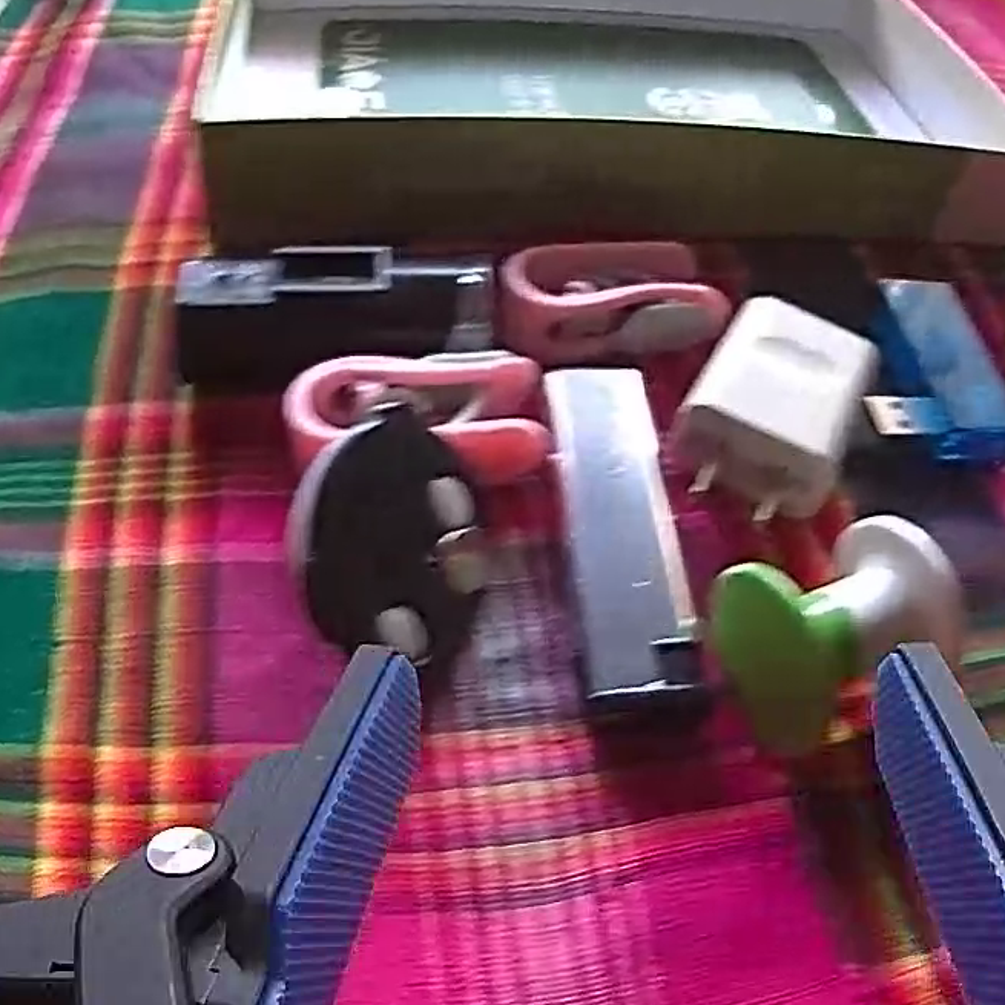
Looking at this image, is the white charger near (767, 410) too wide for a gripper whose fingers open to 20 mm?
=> Yes.
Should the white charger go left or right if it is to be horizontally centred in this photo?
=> Left.
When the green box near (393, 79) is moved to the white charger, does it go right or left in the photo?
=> Right.
